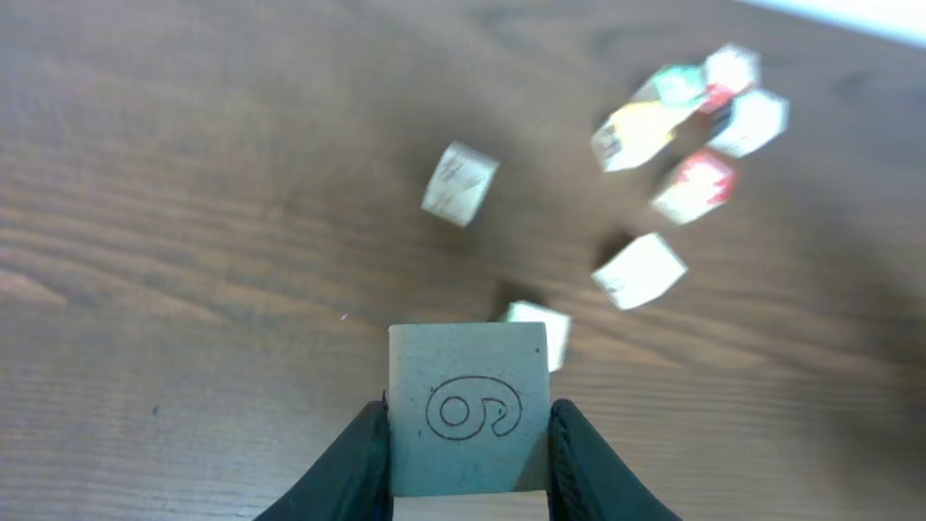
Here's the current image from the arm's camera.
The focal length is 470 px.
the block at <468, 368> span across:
3 cm.
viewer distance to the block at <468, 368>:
9 cm.
